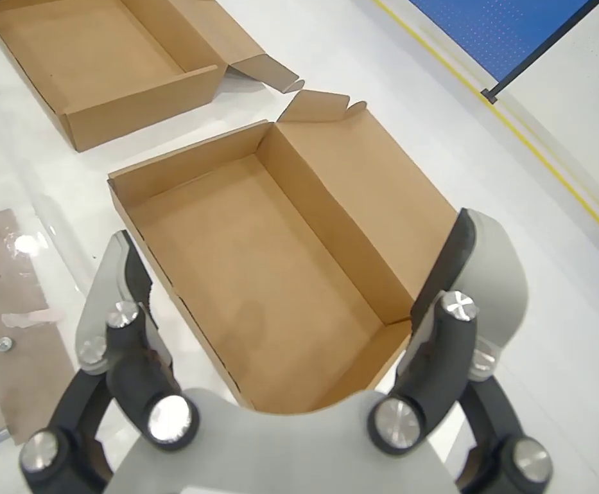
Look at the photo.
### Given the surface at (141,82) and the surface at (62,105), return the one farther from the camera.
The surface at (141,82).

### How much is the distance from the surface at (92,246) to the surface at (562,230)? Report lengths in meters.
approx 2.769 m

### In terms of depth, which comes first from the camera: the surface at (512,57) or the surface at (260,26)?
The surface at (260,26), I think.

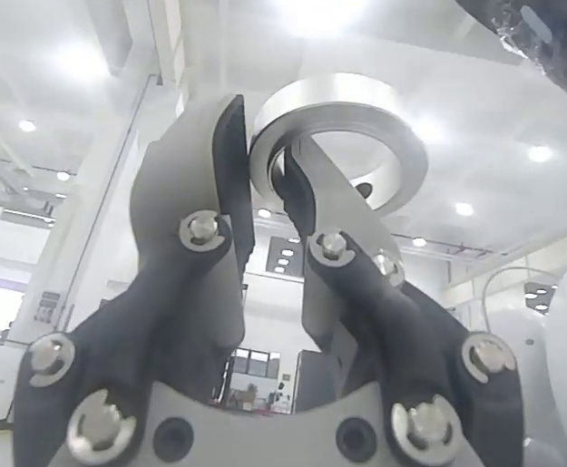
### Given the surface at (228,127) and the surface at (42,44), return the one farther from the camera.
The surface at (42,44).

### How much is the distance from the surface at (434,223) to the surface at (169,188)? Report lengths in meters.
approx 9.141 m

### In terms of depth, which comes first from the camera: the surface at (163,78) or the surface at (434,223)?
The surface at (163,78), I think.

